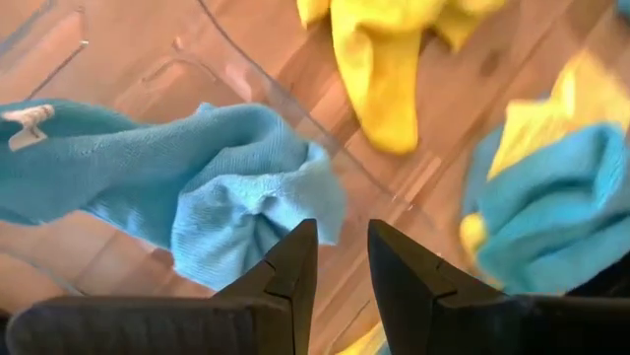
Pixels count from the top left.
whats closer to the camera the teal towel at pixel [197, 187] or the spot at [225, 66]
The teal towel at pixel [197, 187]
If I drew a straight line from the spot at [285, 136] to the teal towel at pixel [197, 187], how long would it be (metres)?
0.072 m
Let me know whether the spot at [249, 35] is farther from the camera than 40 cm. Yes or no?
No
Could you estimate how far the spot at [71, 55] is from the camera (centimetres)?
24.2 cm
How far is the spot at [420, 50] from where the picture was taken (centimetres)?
31.0 cm
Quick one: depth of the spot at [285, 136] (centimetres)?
22.3 cm
